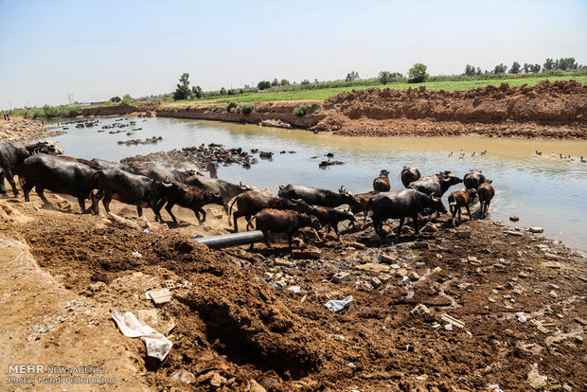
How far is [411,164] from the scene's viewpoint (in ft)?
68.7

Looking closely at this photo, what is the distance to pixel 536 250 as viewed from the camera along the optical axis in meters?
9.16

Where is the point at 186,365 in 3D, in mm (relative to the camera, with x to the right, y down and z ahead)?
(-1235, 1960, 3928)

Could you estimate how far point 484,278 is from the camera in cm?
773

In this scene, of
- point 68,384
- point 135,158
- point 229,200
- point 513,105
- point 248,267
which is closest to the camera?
point 68,384

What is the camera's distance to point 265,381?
4000mm

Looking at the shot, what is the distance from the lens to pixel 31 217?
717 centimetres

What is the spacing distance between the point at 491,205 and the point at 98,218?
13.5 meters

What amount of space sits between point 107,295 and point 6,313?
1026mm

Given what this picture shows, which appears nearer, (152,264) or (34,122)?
(152,264)

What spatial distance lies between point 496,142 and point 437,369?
26694 millimetres

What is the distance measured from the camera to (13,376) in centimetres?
311

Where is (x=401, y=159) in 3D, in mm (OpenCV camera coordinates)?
(7171, -2411, 22406)

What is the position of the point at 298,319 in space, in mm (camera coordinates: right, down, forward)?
(80, 1889, 5180)

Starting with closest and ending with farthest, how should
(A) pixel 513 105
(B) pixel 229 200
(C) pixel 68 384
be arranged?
(C) pixel 68 384, (B) pixel 229 200, (A) pixel 513 105

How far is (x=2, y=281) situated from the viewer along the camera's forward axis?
4.41 m

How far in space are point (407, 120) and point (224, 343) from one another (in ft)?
109

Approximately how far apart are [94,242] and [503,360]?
6872mm

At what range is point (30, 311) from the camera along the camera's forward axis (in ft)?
12.8

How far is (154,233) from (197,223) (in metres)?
4.47

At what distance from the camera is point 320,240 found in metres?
10.4
